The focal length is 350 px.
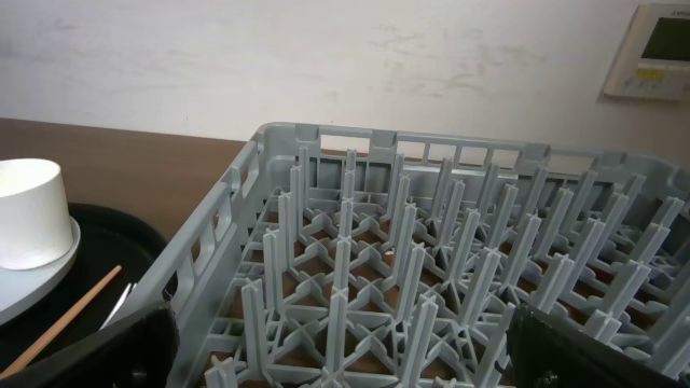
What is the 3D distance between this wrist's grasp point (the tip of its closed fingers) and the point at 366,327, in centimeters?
20.2

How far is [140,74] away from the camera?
0.602m

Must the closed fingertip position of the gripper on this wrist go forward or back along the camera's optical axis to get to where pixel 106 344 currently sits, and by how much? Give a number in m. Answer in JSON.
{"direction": "back", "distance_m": 0.027}

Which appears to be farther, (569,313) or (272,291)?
(569,313)

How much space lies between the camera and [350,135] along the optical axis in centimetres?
43.6

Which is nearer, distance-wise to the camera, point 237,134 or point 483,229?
point 483,229

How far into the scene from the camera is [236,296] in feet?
1.004

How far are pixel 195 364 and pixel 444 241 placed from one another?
26.2cm

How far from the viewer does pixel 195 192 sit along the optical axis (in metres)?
0.475

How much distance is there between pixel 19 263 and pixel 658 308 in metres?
0.559

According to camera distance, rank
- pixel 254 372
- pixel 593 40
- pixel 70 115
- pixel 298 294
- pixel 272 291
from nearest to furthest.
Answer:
1. pixel 254 372
2. pixel 272 291
3. pixel 298 294
4. pixel 593 40
5. pixel 70 115

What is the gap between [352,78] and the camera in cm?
57.2

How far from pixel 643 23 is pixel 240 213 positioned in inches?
23.94

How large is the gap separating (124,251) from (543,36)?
24.48 inches

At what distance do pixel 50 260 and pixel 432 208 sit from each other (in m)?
0.391

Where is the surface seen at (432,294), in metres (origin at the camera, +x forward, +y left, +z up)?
(0.313, -0.082, -0.091)

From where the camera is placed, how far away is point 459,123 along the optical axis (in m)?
0.591

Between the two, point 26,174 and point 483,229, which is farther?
point 483,229

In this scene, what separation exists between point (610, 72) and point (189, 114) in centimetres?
69.5

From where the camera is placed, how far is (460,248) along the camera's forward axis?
0.323 metres

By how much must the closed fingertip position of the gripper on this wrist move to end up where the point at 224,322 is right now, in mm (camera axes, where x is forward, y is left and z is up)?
(176, 91, -66)

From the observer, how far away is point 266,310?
28.3 cm

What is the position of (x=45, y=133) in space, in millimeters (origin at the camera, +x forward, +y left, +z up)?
(620, 531, 107)

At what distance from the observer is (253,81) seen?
590 millimetres

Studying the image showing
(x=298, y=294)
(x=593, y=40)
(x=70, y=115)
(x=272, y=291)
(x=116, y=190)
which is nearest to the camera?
(x=272, y=291)

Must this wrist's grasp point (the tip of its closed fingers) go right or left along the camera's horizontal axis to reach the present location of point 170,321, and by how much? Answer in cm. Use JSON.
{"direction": "left", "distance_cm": 4.6}

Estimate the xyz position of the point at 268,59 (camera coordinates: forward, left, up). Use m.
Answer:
(0.571, 0.119, 0.218)
